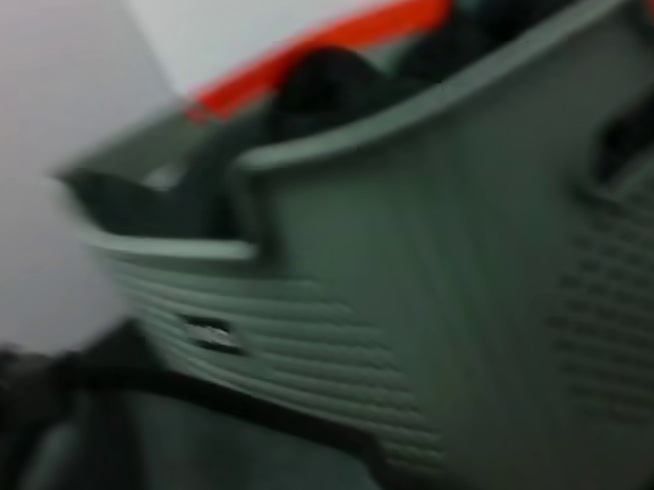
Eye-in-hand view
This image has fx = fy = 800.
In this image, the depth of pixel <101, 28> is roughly 34.1 inches.
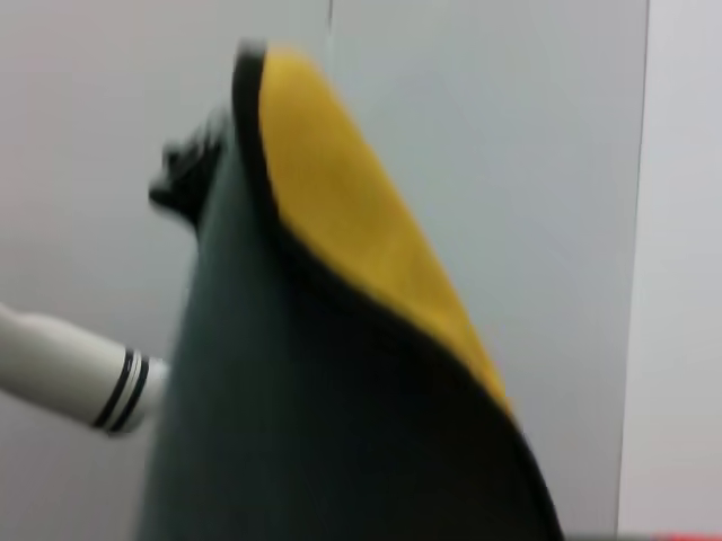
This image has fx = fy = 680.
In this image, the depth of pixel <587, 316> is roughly 35.4 inches.
